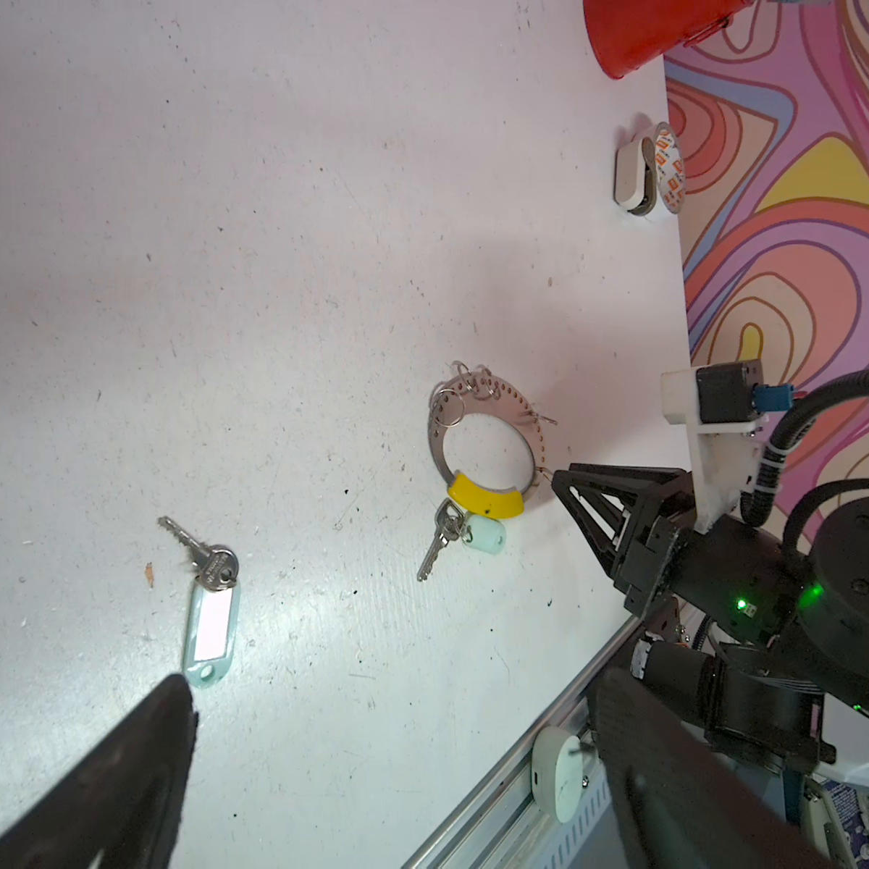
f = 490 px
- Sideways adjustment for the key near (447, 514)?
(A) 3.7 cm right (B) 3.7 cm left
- A
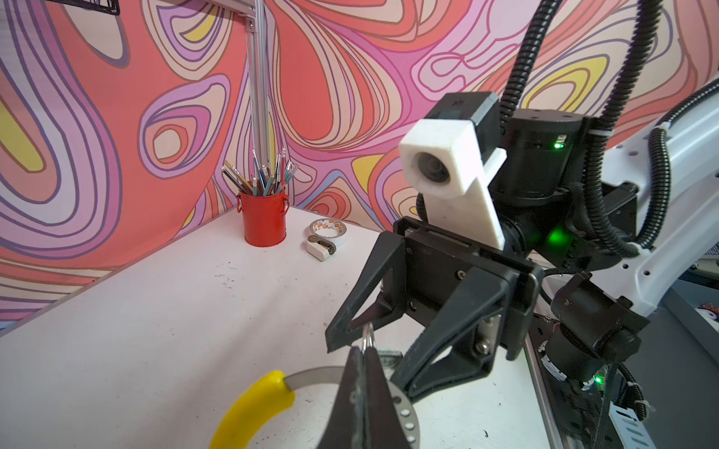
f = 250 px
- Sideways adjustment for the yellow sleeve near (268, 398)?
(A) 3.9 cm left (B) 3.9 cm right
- A
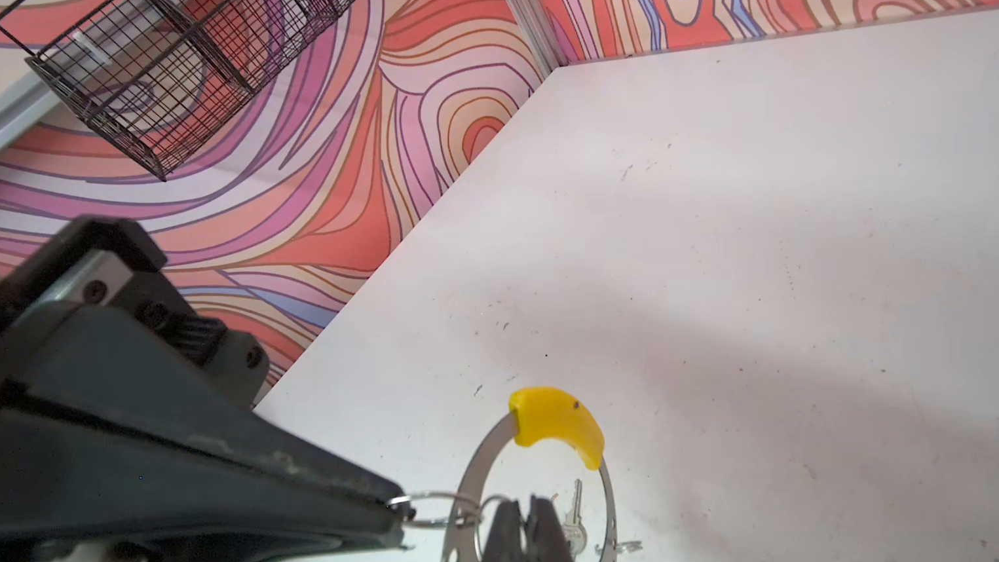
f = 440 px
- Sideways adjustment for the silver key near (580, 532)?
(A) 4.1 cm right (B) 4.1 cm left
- A
